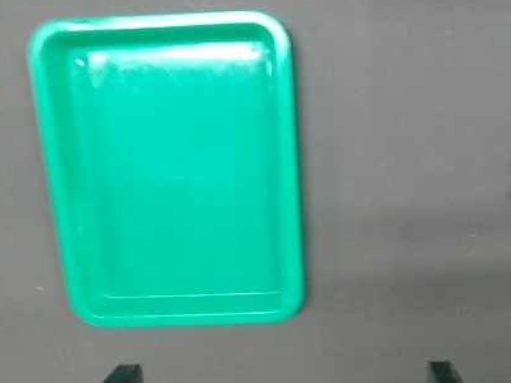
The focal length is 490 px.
Tell me how wide the green tray at (165, 112) is. -> 10.4 inches, roughly.
Find the distance between the green tray at (165, 112) and the camera. -> The green tray at (165, 112) sits about 20.7 inches away.
